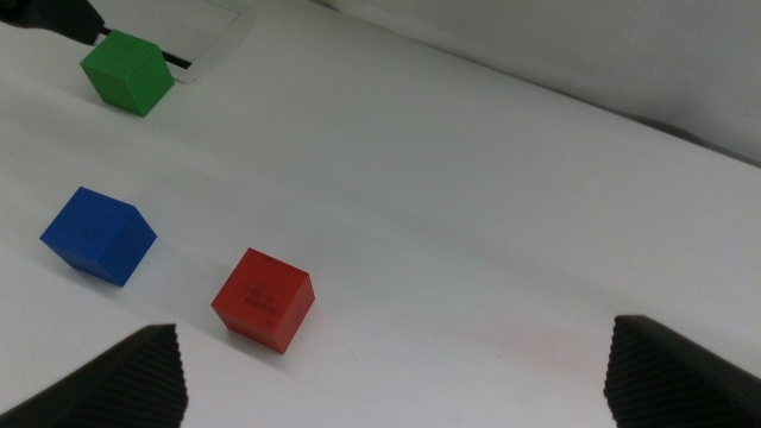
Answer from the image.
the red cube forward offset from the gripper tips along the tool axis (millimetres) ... 231
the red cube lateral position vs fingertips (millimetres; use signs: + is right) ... -89
